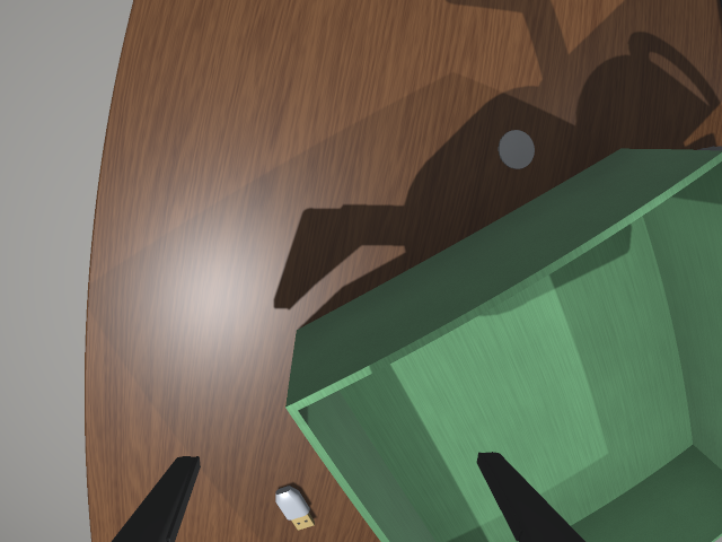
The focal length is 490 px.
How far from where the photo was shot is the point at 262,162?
238mm

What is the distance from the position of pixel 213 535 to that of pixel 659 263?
34.0cm

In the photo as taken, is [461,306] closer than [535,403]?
Yes

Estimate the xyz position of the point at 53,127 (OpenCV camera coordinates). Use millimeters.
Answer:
(-664, -318, 878)

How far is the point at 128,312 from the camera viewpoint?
0.249m

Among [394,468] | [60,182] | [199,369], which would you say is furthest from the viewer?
[60,182]

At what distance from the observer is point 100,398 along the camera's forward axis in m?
0.259

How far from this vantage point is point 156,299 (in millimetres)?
249

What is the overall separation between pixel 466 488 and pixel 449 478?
0.052ft

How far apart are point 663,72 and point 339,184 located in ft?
0.701

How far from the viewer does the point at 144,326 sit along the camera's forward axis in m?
0.252

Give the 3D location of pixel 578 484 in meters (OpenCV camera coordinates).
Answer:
(0.156, 0.149, 0.298)

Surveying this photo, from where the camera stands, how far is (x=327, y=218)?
24.7 cm

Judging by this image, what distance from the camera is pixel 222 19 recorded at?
0.720 feet

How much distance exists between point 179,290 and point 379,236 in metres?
0.111

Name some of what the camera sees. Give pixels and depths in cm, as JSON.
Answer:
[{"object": "coin", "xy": [516, 149], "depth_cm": 24.5}, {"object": "USB stick", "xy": [293, 507], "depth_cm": 27.5}, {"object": "bin", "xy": [555, 366], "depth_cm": 27.4}]

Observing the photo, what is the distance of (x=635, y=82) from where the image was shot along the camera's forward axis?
24.3 cm

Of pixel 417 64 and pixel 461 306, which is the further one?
pixel 417 64
